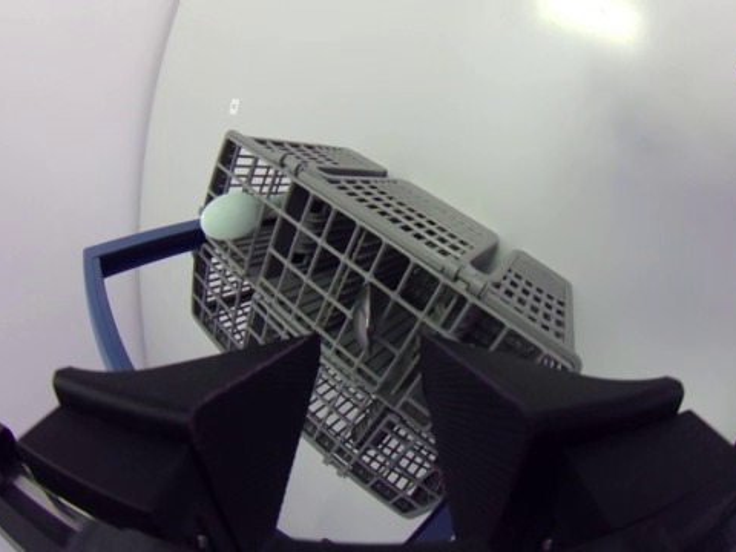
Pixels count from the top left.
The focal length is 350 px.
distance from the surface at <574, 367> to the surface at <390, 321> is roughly 8 centimeters
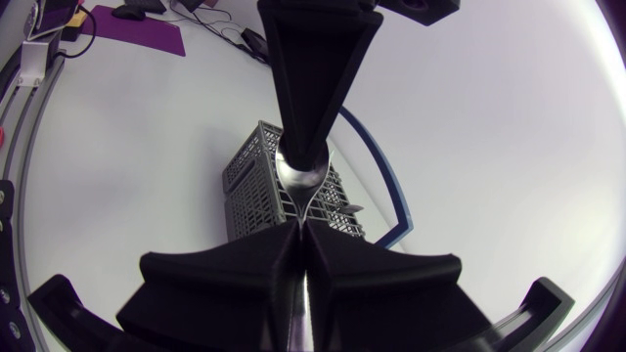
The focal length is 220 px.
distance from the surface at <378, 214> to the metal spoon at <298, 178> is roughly 68 centimeters
